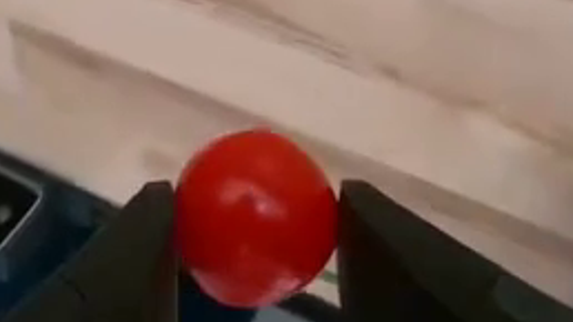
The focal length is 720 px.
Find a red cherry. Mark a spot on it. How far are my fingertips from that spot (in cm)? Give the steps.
Where the fingertips would meet: at (265, 211), depth ≈ 10.9 cm
Red cherry: at (258, 214), depth ≈ 10.0 cm
Ahead = object depth − fingertip depth = 10.0 − 10.9 = -0.9 cm
Right of the fingertips ≈ -0.2 cm
Down from the fingertips ≈ -0.1 cm
Distance = √(ahead² + right² + down²) = √((-0.9)² + (-0.2)² + (-0.1)²) = 0.9 cm
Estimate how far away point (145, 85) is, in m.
0.30
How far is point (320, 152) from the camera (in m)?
0.28
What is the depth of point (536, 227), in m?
0.25
